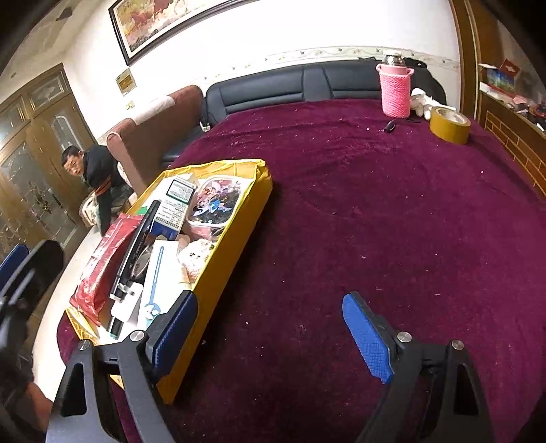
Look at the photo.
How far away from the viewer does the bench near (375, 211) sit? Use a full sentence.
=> The bench near (375, 211) is at a depth of 232 mm.
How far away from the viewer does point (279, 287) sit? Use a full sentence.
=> Point (279, 287) is at a depth of 192 mm.
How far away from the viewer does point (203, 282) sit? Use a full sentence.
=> Point (203, 282) is at a depth of 170 mm.
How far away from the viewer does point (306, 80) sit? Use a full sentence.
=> Point (306, 80) is at a depth of 1201 mm.
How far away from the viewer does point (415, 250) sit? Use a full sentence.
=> Point (415, 250) is at a depth of 181 mm.
